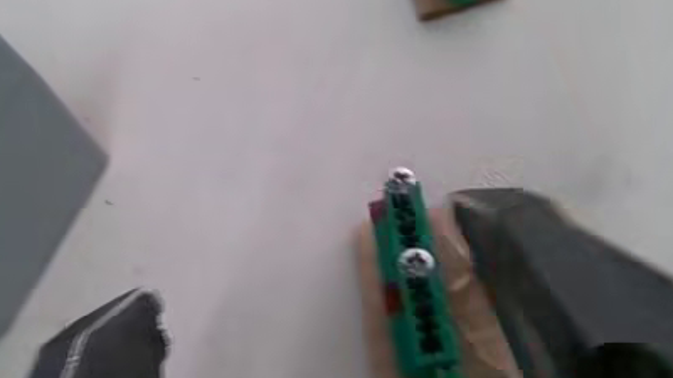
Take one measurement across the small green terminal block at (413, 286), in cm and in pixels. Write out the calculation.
Physical size ≈ 1.3 cm
Edge pixels: (383, 293), (441, 280)
Size in pixels = √((441 − 383)² + (293 − 280)²) = 59 px
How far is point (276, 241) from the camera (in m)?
0.163
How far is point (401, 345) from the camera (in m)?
0.131
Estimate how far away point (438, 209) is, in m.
0.152
